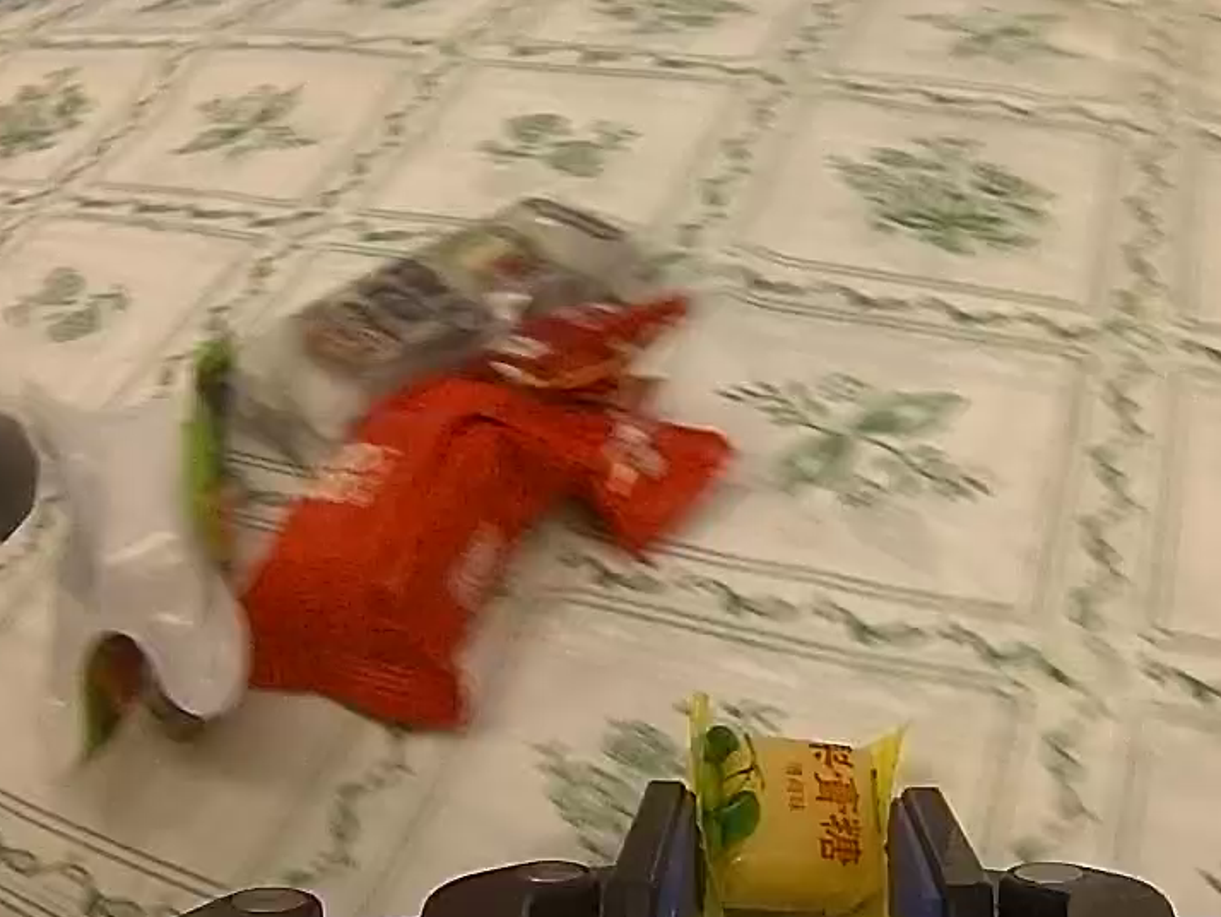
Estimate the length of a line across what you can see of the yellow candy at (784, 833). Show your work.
Real size ≈ 2.1 cm
Edges: (776, 915), (794, 738)
Size in pixels = √((794 − 776)² + (915 − 738)²) = 178 px
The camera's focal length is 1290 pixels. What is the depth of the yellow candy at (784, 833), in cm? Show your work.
Distance from the camera = focal length × real size / size in pixels = 1290 × 2.1 / 178 = 15.2 cm
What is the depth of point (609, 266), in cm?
25.4
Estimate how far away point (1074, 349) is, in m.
0.258
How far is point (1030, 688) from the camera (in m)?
0.199
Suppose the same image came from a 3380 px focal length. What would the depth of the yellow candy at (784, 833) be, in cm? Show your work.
Distance from the camera = focal length × real size / size in pixels = 3380 × 2.1 / 178 = 39.9 cm
